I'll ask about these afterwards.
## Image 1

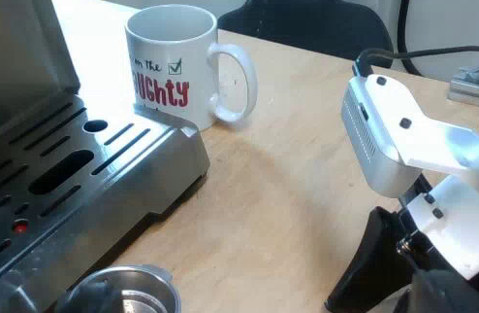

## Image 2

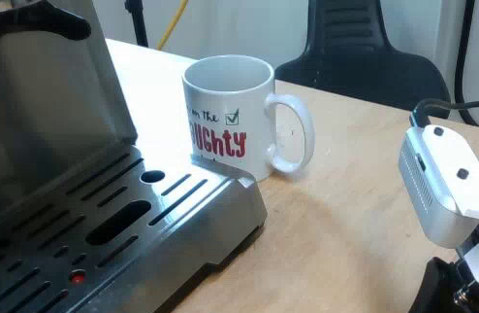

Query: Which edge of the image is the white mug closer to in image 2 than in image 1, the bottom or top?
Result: bottom
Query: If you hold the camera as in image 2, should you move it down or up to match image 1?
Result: down
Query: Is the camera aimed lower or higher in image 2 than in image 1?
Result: higher
